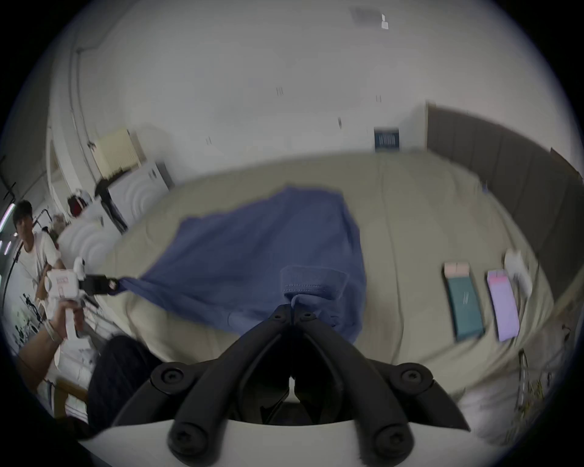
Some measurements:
> Next, the distance between the shirt located at column 269, row 249 and point column 252, row 146. Answer in centimeters.
~102.1 centimetres
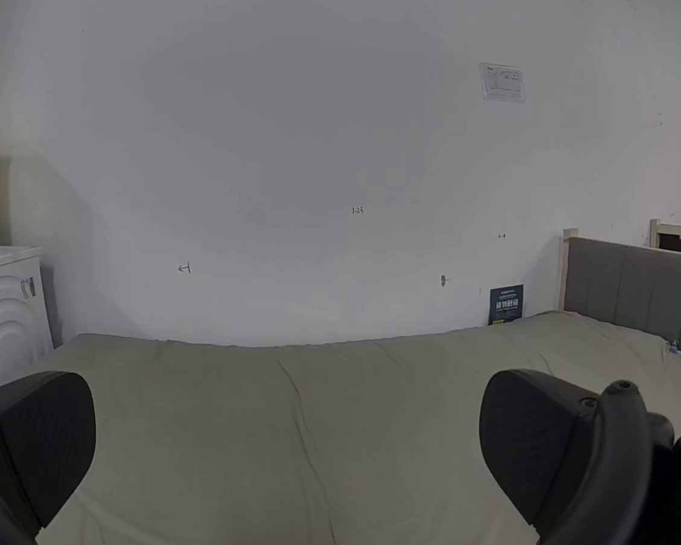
> Next, the distance between point column 9, row 228 and point column 270, row 156. Answer in centimeters.
~125.1 centimetres
